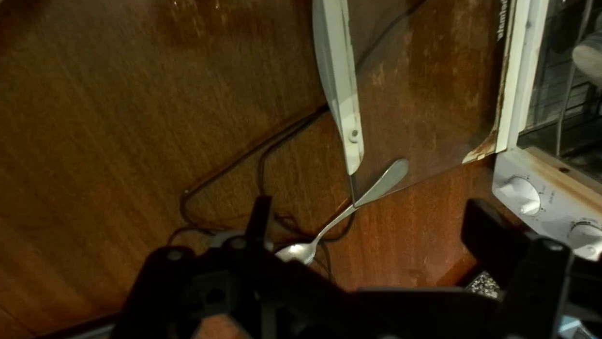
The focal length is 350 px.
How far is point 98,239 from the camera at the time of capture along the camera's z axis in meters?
0.321

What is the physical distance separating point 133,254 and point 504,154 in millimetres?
386

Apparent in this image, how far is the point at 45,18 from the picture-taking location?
227 millimetres

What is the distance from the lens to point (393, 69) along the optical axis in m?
0.321

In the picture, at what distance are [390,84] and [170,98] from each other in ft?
0.633

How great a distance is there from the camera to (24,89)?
0.244 metres

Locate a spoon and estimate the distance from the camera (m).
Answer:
(384,182), 0.390 m

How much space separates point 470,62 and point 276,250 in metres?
0.275

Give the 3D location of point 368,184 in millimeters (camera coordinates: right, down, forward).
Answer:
(74, 16, 386)

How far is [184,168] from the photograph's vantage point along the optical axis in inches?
12.22

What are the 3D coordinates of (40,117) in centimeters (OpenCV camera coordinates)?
(-18.7, -3.7, 25.6)

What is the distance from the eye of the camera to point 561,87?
1.128ft

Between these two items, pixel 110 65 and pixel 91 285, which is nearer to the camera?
pixel 110 65

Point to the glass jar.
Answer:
(593,55)

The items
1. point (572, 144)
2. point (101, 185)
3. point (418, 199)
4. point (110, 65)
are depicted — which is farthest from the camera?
point (418, 199)

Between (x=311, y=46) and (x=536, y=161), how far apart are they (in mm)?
241

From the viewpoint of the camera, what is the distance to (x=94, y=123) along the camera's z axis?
0.882 ft

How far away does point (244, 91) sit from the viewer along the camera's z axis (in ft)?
0.956
